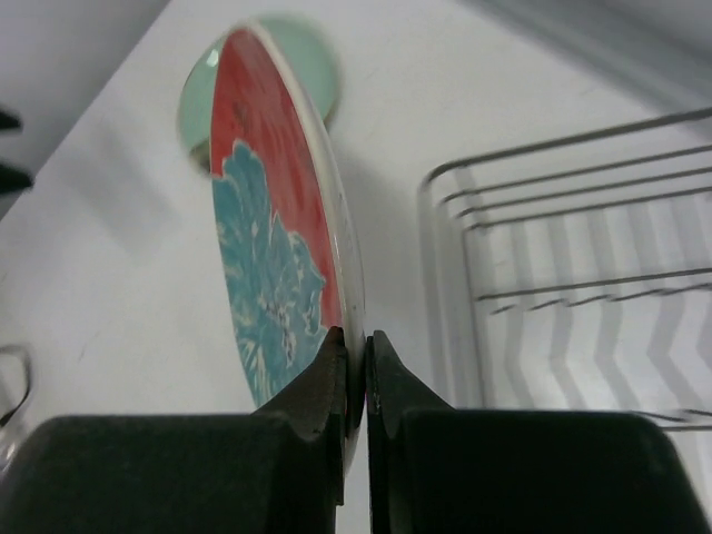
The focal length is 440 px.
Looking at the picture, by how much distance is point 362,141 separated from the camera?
0.44 m

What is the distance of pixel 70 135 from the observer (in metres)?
0.59

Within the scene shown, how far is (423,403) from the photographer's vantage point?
84 mm

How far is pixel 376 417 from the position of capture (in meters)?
0.08

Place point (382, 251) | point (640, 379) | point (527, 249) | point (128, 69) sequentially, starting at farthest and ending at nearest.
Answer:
point (128, 69)
point (382, 251)
point (527, 249)
point (640, 379)

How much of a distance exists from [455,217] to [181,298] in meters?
0.30

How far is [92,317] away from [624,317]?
0.55 m

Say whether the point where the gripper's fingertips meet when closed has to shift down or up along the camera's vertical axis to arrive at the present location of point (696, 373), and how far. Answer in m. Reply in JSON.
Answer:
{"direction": "down", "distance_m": 0.052}

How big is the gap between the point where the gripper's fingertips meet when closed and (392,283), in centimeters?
25.8

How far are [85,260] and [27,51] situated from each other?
315 mm

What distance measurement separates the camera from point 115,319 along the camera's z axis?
50.4cm

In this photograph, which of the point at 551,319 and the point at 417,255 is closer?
the point at 551,319

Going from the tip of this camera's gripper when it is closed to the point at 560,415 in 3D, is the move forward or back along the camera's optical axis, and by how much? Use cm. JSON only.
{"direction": "back", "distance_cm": 11.4}

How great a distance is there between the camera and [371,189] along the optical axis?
42.8cm

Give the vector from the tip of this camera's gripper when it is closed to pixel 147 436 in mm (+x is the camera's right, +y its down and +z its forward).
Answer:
(-14, -10, -115)

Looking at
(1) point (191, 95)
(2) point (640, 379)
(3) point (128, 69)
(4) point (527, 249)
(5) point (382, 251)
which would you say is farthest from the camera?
(3) point (128, 69)

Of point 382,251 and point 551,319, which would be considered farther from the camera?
point 382,251

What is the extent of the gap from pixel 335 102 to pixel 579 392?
0.35 meters

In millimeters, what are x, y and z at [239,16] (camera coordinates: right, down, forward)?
(-146, -305, 520)

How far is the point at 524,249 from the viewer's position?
0.37 metres

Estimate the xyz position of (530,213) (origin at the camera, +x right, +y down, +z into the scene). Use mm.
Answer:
(145, -49, 375)

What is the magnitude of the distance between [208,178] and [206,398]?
0.792ft

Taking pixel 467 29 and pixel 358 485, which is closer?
pixel 358 485

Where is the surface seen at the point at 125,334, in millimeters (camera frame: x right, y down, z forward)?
(-270, 73, 496)

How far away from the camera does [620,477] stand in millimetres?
31

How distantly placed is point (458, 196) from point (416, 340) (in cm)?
13.6

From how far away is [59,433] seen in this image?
1.33 inches
